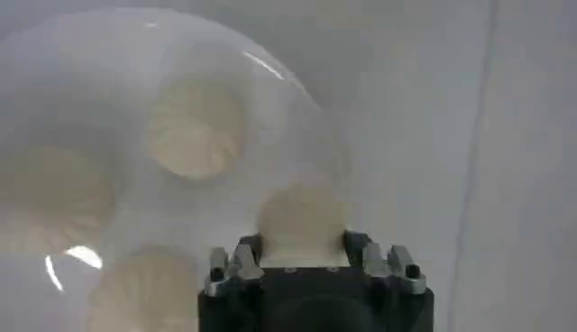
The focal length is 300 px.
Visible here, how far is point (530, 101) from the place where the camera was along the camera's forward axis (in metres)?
0.418

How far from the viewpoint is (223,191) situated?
26.5cm

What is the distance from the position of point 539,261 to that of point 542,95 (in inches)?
9.62

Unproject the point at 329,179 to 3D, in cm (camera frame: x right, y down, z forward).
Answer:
(3.7, 0.8, 28.4)

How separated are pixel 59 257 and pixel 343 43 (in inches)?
12.66

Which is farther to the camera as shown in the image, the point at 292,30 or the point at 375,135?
the point at 375,135

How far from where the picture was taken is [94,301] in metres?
0.227

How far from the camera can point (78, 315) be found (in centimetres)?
22.6

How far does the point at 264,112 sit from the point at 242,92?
0.026 m

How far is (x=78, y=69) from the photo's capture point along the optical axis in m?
0.216

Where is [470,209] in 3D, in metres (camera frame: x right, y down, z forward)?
(0.233, 0.051, 0.379)

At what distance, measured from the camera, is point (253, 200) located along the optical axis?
0.898 ft

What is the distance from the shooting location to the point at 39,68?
20.6cm

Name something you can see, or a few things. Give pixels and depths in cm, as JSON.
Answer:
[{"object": "plate", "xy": [117, 45], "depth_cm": 21.9}]

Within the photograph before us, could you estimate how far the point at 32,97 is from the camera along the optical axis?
0.208 metres

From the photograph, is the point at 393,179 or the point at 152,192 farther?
the point at 393,179

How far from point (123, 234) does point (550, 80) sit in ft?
1.932

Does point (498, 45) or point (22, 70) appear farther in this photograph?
point (498, 45)
